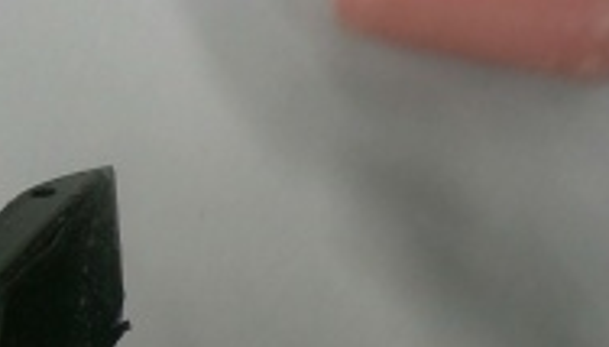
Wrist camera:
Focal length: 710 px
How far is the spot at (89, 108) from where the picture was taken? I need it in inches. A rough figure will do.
6 inches
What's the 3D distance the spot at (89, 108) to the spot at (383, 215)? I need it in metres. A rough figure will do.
0.07 metres
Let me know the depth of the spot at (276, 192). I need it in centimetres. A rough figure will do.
16 centimetres
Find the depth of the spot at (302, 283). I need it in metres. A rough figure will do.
0.16 metres
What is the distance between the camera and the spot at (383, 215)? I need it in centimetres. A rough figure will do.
15 centimetres
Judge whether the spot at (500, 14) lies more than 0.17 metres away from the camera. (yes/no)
no
